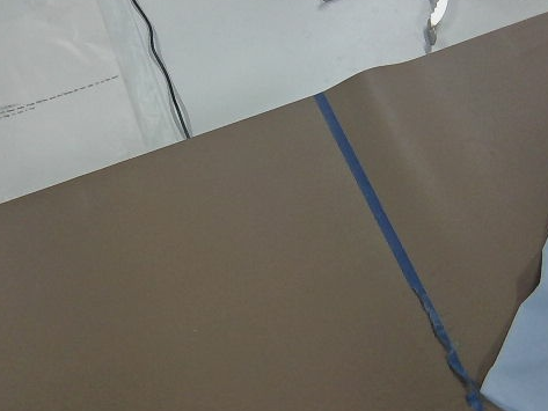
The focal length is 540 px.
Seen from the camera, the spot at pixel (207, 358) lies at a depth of 41.9cm.
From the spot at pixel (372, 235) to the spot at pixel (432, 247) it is 5.1cm.
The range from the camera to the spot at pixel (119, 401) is 40.4cm.
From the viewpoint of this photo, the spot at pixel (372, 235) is 46.4cm away.
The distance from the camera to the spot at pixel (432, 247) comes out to 46.2cm.
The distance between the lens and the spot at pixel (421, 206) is 47.6cm.
